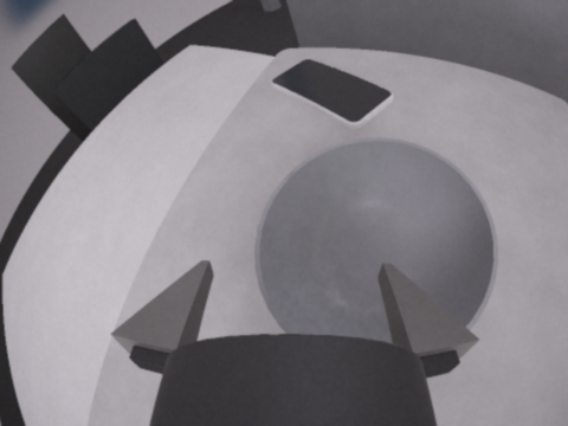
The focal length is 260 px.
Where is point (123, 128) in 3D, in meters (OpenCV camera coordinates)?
(-0.294, -0.153, 0.386)

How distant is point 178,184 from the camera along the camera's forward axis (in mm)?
264

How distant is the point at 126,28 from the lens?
1183mm

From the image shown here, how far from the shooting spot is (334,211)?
0.182 metres

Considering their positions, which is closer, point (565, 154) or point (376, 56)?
point (565, 154)

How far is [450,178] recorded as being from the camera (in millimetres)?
134

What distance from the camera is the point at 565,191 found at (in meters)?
0.133

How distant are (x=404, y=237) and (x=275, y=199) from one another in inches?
3.73

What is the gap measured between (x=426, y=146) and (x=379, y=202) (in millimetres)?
81

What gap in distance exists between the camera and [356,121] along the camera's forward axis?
0.222 metres

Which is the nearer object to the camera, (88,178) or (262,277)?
(262,277)

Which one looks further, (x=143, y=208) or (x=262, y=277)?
(x=143, y=208)

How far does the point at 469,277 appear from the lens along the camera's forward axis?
11.6 centimetres

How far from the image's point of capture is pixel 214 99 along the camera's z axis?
32.4 cm

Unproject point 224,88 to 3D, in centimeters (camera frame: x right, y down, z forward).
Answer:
(-8.8, -18.0, 33.3)

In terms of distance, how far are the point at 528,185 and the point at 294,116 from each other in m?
0.245

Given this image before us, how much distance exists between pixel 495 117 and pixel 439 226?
0.543 ft

